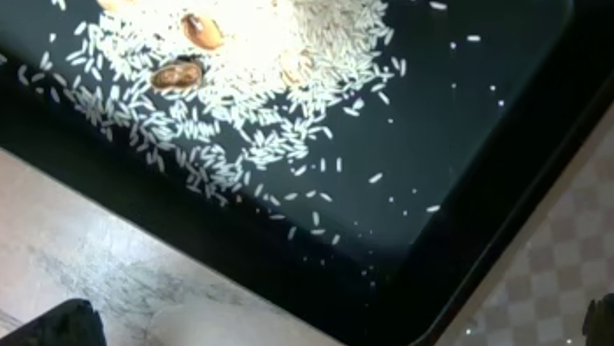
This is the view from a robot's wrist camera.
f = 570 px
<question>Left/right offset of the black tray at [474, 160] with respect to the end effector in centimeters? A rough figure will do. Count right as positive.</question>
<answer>6</answer>
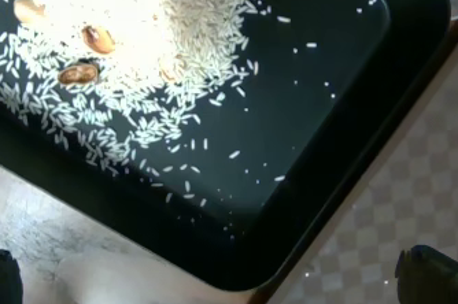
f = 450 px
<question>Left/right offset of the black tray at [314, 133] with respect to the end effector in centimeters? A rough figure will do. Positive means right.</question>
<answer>6</answer>
